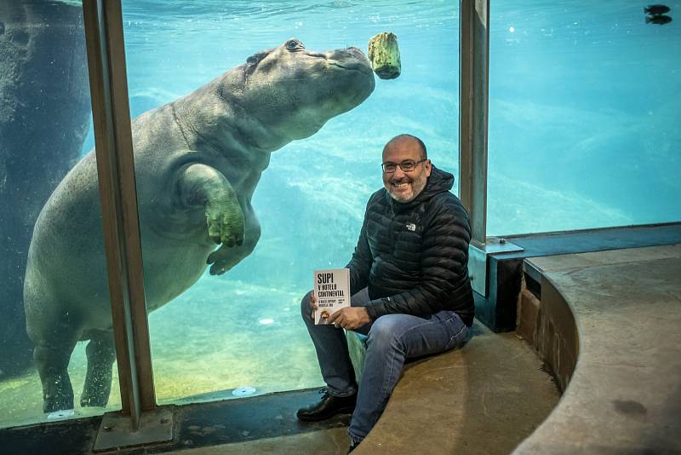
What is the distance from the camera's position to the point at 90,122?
330 cm

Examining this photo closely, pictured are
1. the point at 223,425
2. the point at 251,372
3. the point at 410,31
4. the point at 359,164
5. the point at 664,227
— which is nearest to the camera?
the point at 223,425

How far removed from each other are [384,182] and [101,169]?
4.86 feet

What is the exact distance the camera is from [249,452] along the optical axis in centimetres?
296

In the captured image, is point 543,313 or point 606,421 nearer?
point 606,421

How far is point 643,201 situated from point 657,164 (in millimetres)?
3614

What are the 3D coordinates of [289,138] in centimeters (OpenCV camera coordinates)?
(-42, -74, 485)

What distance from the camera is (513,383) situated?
8.93 feet

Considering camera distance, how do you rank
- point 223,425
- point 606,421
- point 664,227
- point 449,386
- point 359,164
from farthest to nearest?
point 359,164 → point 664,227 → point 223,425 → point 449,386 → point 606,421

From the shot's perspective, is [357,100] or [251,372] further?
[251,372]

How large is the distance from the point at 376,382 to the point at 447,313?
55cm

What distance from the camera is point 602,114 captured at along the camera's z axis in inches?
1683

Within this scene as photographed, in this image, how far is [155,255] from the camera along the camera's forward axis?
14.7ft

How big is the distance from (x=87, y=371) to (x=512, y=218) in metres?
32.4

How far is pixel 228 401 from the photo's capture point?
3.53 metres

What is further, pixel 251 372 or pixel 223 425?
pixel 251 372

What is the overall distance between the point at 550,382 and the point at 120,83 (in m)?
2.62

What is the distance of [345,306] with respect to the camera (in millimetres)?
2920

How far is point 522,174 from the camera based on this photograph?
42312 mm

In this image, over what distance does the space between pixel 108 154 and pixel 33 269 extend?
1362mm

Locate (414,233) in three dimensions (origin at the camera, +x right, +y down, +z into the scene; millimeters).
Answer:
(374, 32, 2957)

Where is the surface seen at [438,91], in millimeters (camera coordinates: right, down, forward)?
(1042, -1439, 6172)

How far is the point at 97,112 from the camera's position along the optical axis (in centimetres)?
298
